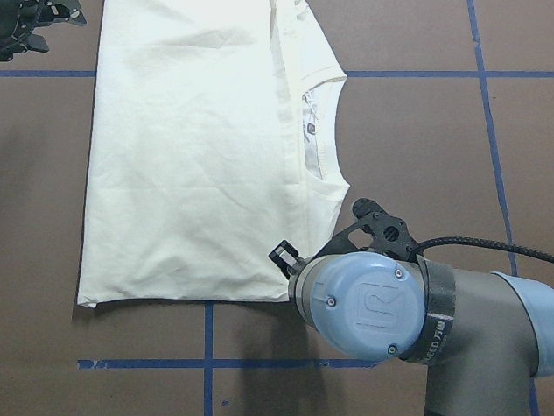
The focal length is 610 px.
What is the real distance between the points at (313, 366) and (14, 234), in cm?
42.4
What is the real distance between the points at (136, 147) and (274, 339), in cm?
31.3
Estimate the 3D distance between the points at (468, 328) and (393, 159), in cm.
41.9
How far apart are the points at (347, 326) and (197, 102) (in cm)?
49.1
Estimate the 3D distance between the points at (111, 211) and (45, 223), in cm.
9.7
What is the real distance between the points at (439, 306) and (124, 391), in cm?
43.9
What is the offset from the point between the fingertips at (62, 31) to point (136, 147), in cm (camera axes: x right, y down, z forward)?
8.0, 14.4, 8.0
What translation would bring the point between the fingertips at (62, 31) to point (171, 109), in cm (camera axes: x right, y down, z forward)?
12.6, 9.0, 10.2
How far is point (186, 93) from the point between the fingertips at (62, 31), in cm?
19.8
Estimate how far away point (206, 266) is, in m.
0.79
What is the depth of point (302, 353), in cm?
76.3
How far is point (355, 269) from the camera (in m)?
0.45
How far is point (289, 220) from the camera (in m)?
0.82
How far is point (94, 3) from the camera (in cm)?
93.7
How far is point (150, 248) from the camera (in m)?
0.79
